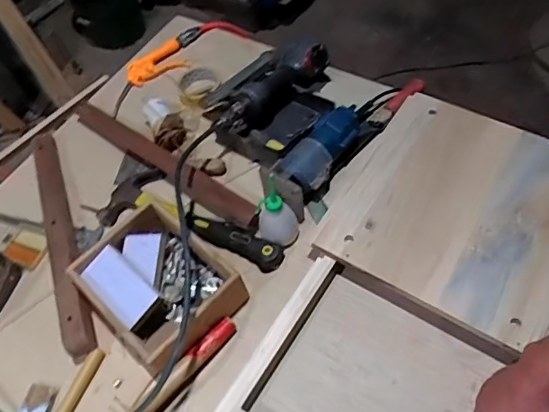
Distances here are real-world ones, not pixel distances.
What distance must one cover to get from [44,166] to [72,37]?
145.7 centimetres

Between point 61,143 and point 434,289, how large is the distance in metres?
0.727

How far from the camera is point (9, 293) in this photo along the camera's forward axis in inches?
31.52

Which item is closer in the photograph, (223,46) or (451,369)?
(451,369)

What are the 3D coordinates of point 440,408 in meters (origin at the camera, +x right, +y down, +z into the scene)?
(0.220, 0.268, 0.641)

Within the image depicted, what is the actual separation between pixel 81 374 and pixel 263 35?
1648mm

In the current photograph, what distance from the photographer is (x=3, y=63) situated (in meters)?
1.851

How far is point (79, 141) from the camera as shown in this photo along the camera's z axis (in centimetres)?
95.2

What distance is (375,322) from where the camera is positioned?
0.722 meters

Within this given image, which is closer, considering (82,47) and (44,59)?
(44,59)

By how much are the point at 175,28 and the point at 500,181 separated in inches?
29.28

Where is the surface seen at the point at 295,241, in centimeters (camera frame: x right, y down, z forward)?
(3.4, 5.7, 78.3)

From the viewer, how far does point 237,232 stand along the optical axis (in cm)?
78.8

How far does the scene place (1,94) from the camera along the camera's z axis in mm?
1978

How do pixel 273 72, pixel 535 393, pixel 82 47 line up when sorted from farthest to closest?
pixel 82 47 > pixel 273 72 > pixel 535 393

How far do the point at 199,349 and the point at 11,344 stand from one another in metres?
0.326

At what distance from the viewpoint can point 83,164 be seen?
92.5cm

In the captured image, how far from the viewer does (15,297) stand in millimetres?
816

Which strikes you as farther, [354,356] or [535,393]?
[354,356]

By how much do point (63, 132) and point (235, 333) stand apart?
0.536 metres

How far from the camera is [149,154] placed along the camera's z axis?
2.944 feet

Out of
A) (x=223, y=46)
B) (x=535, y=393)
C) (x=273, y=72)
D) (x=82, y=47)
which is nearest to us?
(x=535, y=393)

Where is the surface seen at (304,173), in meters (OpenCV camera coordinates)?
(0.048, -0.052, 0.786)
